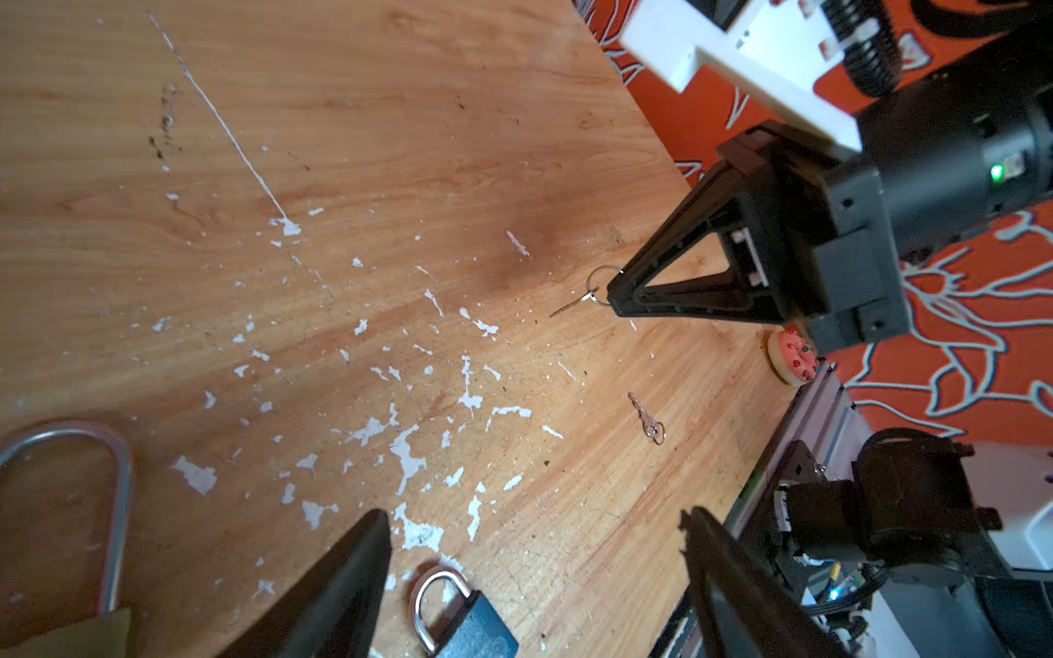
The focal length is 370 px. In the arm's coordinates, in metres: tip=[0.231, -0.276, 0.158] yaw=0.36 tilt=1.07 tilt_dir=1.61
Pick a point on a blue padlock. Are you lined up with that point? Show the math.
Blue padlock: pixel (477, 636)
Going straight down, the gripper lands at: (397, 538)
Error right in the image ≈ 0.043 m
Error up in the image ≈ -0.041 m
Image right, in the arm's axes = (cos(yaw), sin(yaw)) = (cos(0.36), sin(0.36)) = (0.936, 0.352)
Image up, in the arm's axes = (-sin(yaw), cos(yaw)) = (-0.352, 0.936)
Move = error right × image right + error up × image up = 0.043 × (0.936, 0.352) + (-0.041) × (-0.352, 0.936) = (0.055, -0.023) m
Target = tip + move = (0.231, -0.276) + (0.055, -0.023) = (0.286, -0.299) m
Distance to move = √(0.055² + (-0.023)²) = 0.060 m
Lined up (within 0.02 m)? 0.060 ≥ 0.02, so no
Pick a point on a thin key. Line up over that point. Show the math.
Thin key: pixel (590, 295)
Going straight down, the gripper lands at: (397, 538)
Error right in the image ≈ 0.149 m
Error up in the image ≈ 0.193 m
Image right, in the arm's axes = (cos(yaw), sin(yaw)) = (cos(0.36), sin(0.36)) = (0.936, 0.352)
Image up, in the arm's axes = (-sin(yaw), cos(yaw)) = (-0.352, 0.936)
Move = error right × image right + error up × image up = 0.149 × (0.936, 0.352) + 0.193 × (-0.352, 0.936) = (0.072, 0.233) m
Target = tip + move = (0.231, -0.276) + (0.072, 0.233) = (0.303, -0.043) m
Distance to move = √(0.072² + 0.233²) = 0.244 m
Lined up before the move (within 0.02 m)? 0.244 ≥ 0.02, so no
